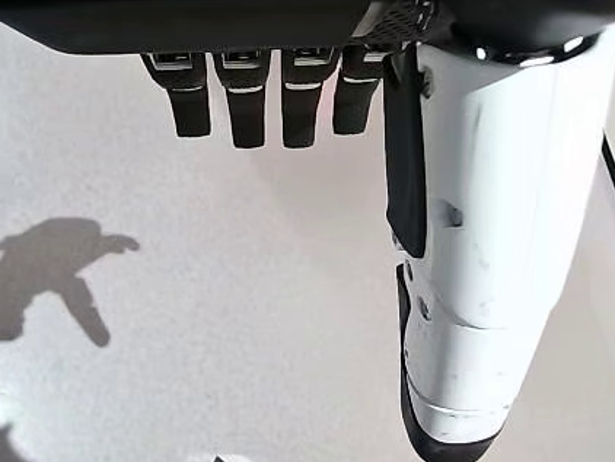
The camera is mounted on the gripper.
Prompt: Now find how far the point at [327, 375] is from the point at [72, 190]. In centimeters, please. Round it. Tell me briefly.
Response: Somewhere around 45 cm.

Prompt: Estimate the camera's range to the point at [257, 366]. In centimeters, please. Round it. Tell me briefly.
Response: Around 68 cm.

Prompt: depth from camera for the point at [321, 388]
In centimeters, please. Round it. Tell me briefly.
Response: Close to 73 cm.

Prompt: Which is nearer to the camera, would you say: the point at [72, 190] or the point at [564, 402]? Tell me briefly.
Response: Looks like the point at [72, 190].

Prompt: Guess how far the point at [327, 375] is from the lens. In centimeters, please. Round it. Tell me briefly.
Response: Looks like 74 cm.

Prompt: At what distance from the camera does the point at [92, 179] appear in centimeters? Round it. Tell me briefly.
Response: It's about 59 cm away.

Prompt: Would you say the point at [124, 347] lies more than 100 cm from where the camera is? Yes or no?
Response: No.

